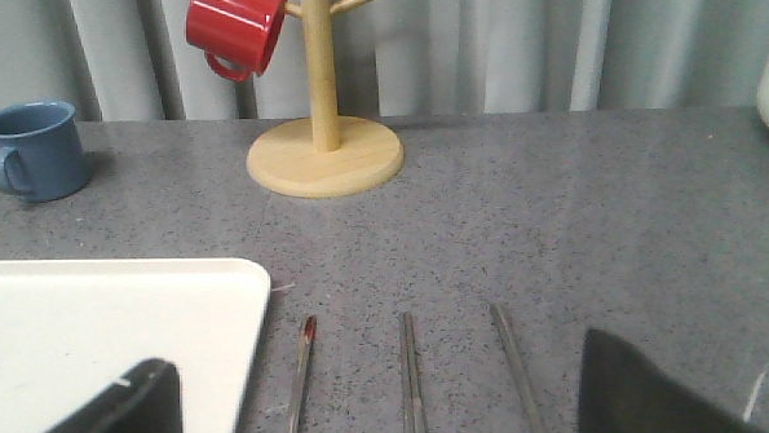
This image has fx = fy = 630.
- How much further along its pointing direction must the tool tip go to reach the level of the tray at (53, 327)?
- Around 0.27 m.
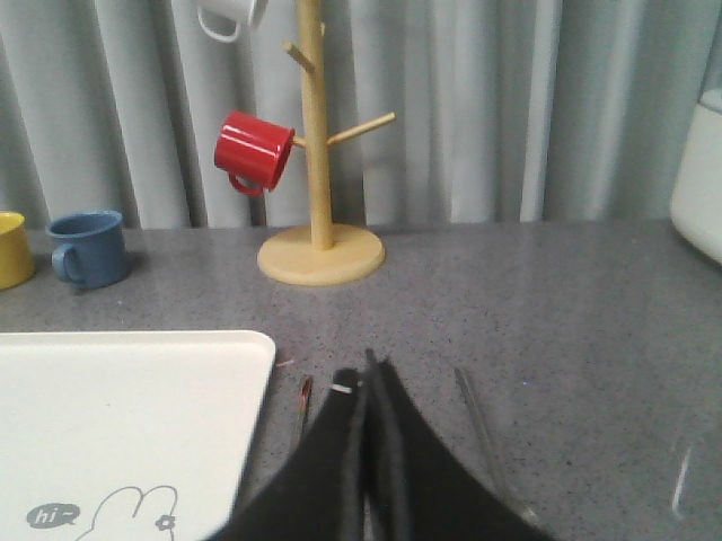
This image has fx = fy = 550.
- How much further along its pointing direction must the tool tip go to reach the level of the tray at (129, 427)?
- Around 0.24 m.
